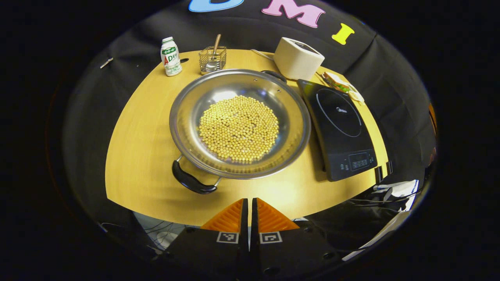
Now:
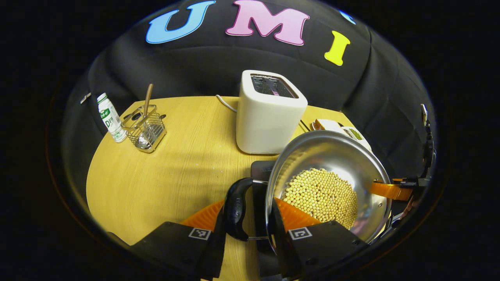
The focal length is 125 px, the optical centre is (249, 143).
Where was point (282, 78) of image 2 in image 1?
[305, 44]
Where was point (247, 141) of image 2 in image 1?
[290, 71]
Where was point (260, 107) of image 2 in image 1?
[304, 55]
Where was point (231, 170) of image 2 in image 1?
hidden
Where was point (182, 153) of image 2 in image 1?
hidden
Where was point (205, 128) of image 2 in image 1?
[255, 66]
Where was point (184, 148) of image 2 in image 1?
hidden
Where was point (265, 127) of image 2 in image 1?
[303, 65]
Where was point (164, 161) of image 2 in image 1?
hidden
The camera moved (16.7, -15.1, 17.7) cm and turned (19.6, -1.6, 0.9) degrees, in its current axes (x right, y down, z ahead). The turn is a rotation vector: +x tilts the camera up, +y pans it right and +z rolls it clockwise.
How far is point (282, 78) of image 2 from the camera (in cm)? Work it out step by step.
Match in image 1: (305, 44)
Lens distortion: too large to triangulate
Depth by eye ≈ 28.9 cm
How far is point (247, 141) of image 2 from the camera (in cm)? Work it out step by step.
Match in image 1: (290, 71)
Lens distortion: too large to triangulate
Depth by eye ≈ 26.7 cm
